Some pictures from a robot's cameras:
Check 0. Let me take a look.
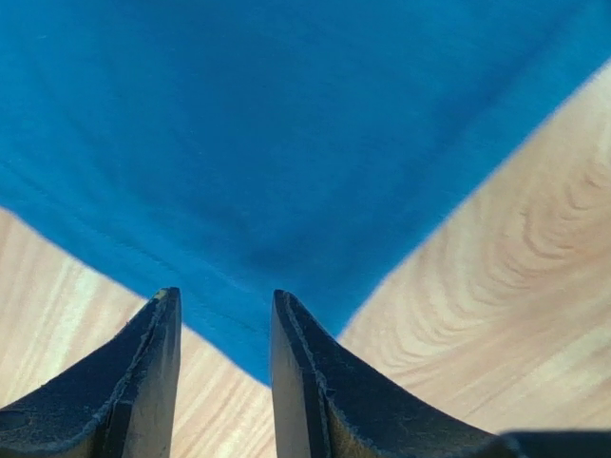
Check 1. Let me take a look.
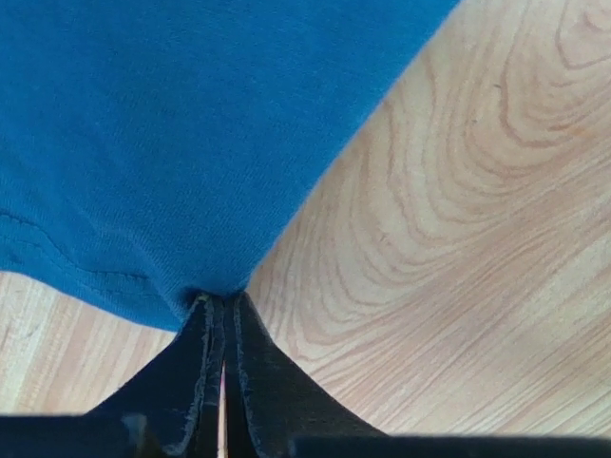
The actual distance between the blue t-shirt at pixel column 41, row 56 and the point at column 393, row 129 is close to 70 mm.
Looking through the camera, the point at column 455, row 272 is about 147 mm away.
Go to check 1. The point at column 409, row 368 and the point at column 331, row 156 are 69 mm apart.
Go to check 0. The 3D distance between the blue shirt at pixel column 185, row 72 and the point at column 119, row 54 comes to 18 mm.
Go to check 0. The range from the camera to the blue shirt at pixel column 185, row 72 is 159 mm.
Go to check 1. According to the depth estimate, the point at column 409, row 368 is 167 mm from the camera.
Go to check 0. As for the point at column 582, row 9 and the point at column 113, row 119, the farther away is the point at column 113, row 119.
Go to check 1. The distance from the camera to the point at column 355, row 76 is 116 mm.
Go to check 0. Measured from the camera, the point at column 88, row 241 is 195 mm away.
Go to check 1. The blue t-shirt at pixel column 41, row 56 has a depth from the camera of 114 mm.
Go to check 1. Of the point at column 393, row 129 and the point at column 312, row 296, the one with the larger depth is the point at column 312, row 296.
